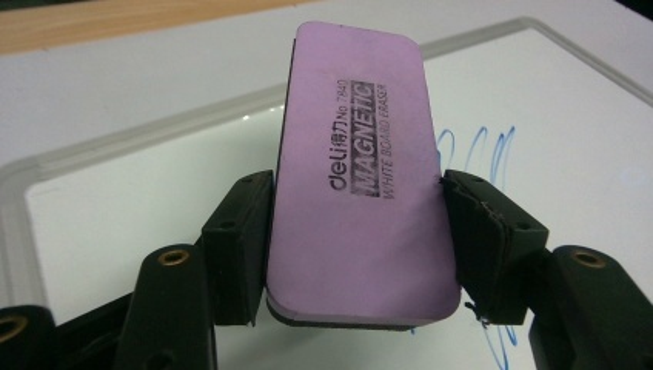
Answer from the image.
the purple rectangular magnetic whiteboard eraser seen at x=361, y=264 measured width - 48 mm
